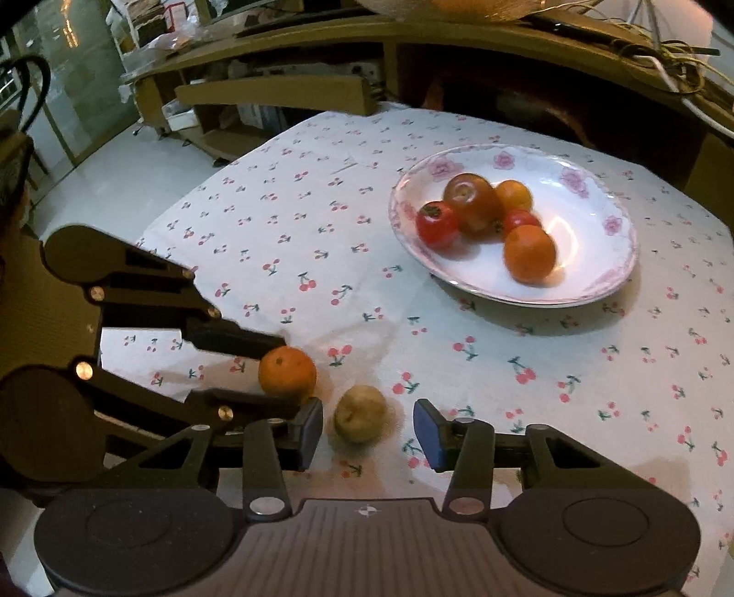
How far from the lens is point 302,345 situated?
21.2cm

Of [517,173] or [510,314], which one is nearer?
[510,314]

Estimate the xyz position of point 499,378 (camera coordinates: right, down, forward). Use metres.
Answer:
(0.072, 0.031, 0.180)

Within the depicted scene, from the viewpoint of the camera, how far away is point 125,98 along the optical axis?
3.989ft

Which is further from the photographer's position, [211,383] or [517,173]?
[517,173]

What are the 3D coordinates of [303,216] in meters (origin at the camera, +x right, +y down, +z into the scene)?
(-0.061, -0.094, 0.287)

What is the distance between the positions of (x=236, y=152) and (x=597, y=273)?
79.8 cm

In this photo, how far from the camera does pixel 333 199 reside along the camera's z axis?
0.970 feet

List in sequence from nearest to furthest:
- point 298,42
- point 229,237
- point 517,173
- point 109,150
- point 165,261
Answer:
point 165,261 → point 517,173 → point 229,237 → point 298,42 → point 109,150

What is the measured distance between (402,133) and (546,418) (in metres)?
0.34

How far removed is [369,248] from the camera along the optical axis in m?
0.25

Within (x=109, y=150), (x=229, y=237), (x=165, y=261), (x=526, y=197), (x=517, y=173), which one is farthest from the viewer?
(x=109, y=150)

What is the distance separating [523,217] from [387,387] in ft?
0.47

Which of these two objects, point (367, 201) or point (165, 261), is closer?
point (165, 261)

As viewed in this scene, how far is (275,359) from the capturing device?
0.17 meters

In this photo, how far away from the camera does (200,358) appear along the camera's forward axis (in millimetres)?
214

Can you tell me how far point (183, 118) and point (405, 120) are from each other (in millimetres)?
908

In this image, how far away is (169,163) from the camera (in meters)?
1.09

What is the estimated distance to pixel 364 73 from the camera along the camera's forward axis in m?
0.40

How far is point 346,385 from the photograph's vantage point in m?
0.19

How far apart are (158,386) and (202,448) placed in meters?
0.17

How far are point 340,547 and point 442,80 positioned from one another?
1.700 ft

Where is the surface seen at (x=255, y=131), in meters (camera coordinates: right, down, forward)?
(-0.303, -0.500, 0.748)
